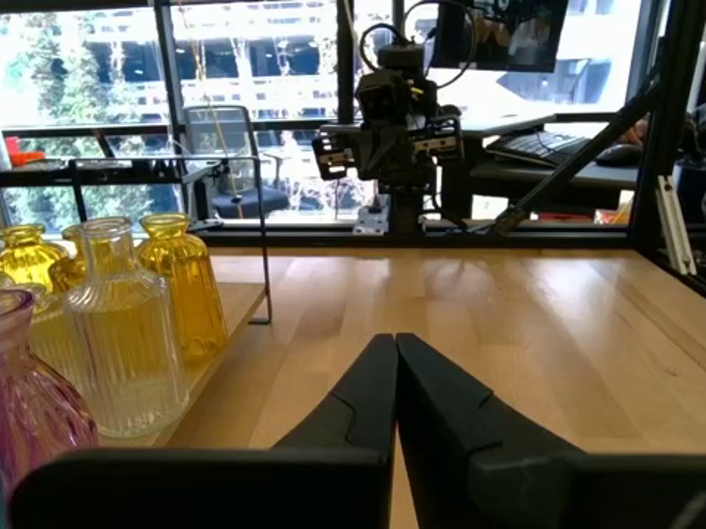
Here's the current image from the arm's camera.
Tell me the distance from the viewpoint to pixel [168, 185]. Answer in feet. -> 6.8
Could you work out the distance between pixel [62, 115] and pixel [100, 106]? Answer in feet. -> 0.7
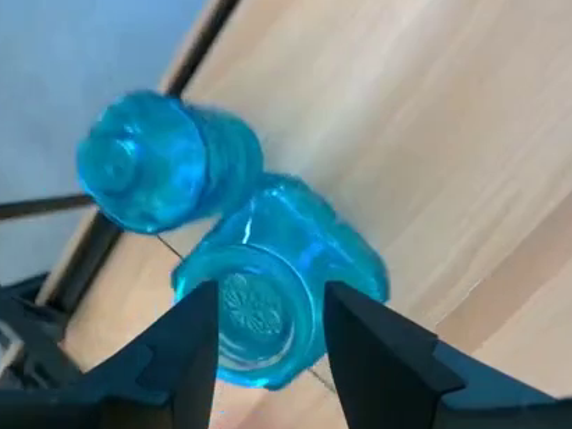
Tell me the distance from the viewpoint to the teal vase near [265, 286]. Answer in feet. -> 0.5
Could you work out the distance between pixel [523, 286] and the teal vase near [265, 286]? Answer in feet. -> 0.7
